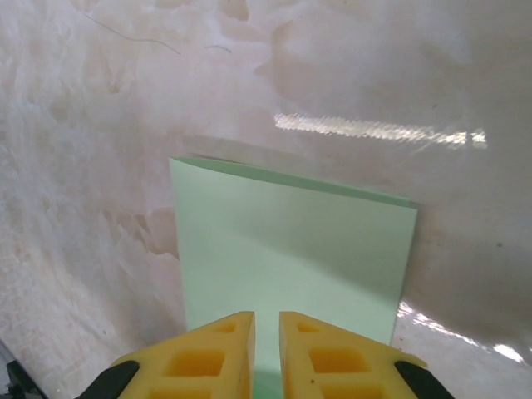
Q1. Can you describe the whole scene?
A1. A pale green sheet that looks like paper lies on a shiny, mottled beige and grey surface, with bright light reflecting off it. Two yellow gripper jaws reach in from the bottom edge, over the lower part of the sheet. Thin hair-like strands lie near the top left, and part of a dark object shows in the bottom left corner.

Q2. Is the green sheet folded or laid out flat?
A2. It is folded over.

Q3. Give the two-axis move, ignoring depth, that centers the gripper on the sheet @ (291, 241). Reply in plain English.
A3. I'd say 0.8 centimeters right and 0.9 centimeters up.

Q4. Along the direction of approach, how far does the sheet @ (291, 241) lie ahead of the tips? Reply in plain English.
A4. Roughly 3.1 centimeters.

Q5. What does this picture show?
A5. A folded pale green sheet, which looks like paper, lies on a glossy, mottled pale surface in front of a yellow gripper.

